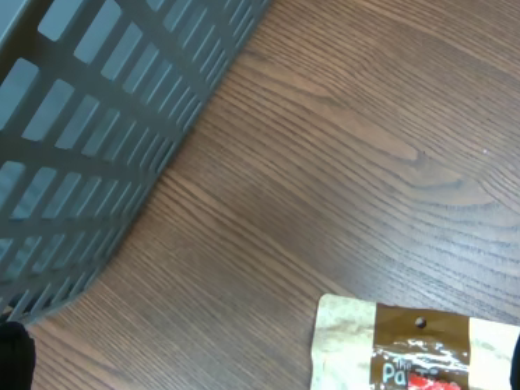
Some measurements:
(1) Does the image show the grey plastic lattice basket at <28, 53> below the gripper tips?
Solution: No.
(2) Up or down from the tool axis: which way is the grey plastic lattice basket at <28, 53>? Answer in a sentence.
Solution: In the tool frame, pointing straight at the grey plastic lattice basket at <28, 53> requires the gripper to move up.
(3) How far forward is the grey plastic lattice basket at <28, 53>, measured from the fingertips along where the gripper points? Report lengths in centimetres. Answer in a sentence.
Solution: For the fingertips to be even with the grey plastic lattice basket at <28, 53>, the arm must advance 7.6 centimeters.
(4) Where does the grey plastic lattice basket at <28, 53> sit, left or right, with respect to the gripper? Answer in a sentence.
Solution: Relative to my fingers, the grey plastic lattice basket at <28, 53> is on my left.
